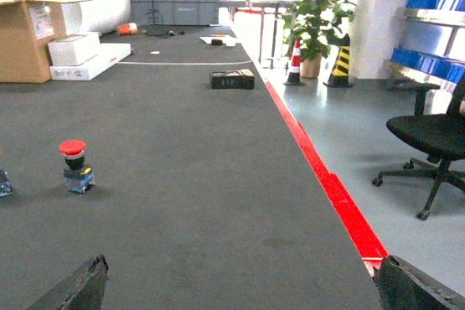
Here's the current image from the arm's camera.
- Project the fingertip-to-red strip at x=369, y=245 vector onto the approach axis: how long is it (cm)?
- 28 centimeters
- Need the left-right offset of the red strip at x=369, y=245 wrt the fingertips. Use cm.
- right by 20 centimeters
